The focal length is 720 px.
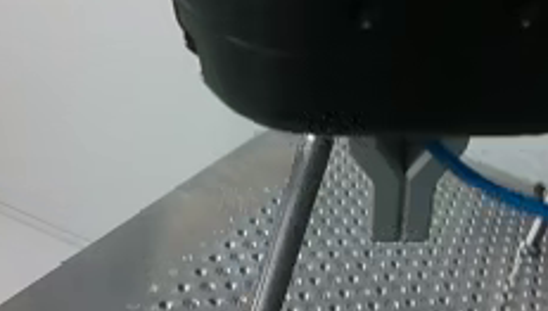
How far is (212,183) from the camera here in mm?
532

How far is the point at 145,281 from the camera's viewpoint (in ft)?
1.34

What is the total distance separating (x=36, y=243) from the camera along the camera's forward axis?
5.151 ft

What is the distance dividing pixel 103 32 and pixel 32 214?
0.47m

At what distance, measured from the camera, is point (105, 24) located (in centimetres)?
135.9

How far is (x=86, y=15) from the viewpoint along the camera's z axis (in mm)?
1369

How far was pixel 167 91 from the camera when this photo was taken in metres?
1.36

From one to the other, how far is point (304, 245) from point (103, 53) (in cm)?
98.9

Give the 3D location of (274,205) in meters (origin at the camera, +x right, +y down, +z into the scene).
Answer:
(0.000, 0.036, 0.527)

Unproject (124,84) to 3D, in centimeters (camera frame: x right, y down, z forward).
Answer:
(-27.6, -13.2, 138.9)

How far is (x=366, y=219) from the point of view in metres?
0.54

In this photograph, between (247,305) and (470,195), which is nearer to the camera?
(247,305)

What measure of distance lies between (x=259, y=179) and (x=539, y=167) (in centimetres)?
72.2

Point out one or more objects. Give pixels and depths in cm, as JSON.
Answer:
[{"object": "upright post", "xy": [271, 286], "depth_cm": 27.2}]

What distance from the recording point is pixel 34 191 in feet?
5.16

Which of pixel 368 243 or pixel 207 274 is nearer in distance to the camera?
pixel 207 274

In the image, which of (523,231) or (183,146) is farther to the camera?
(183,146)

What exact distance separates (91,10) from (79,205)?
1.347ft
